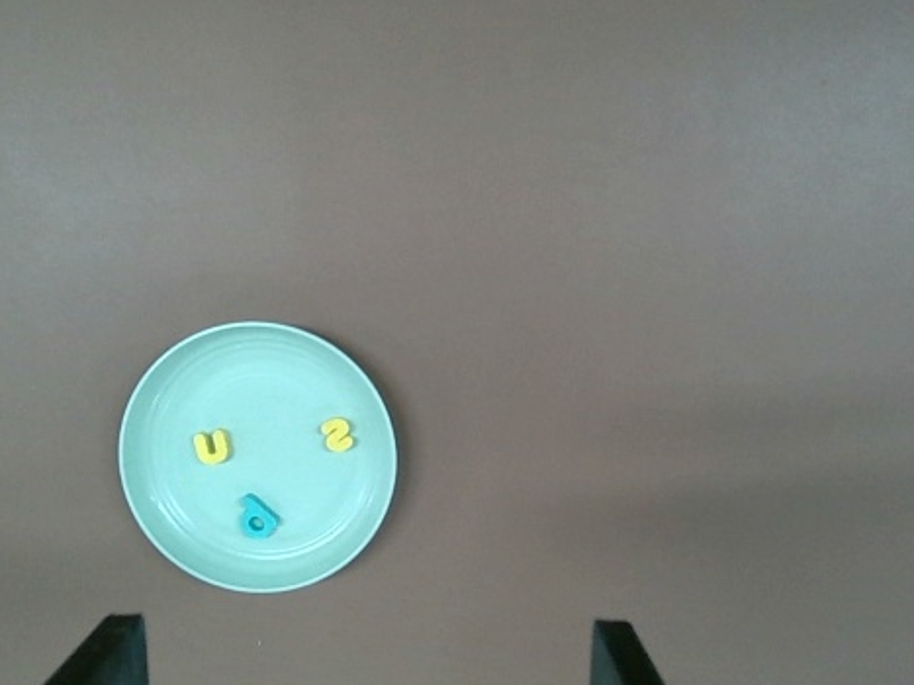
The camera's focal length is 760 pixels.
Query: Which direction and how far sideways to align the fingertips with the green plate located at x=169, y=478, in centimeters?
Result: Maybe 17.6 centimeters to the left.
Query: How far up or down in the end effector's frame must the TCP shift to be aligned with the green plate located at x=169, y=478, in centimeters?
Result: Move 7.3 centimeters down.
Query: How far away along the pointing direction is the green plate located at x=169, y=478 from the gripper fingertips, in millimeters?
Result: 393 millimeters forward.
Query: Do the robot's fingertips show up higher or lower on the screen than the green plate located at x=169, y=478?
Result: In the image, the robot's fingertips appear lower than the green plate located at x=169, y=478.
